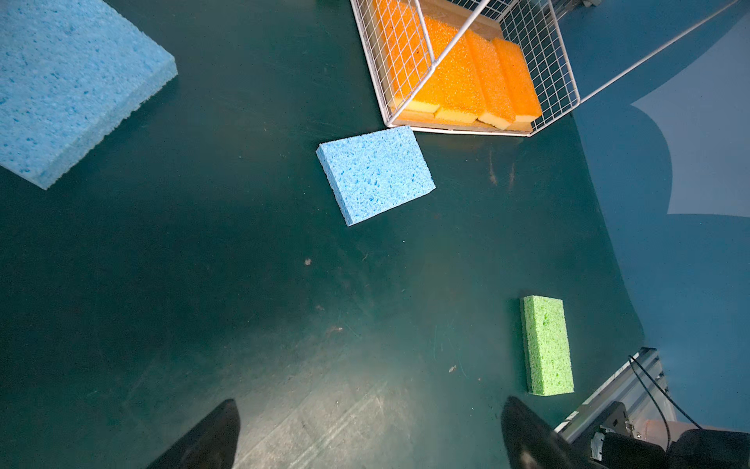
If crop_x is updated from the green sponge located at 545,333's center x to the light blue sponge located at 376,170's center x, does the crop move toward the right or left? Left.
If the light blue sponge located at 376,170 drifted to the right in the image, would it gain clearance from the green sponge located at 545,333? No.
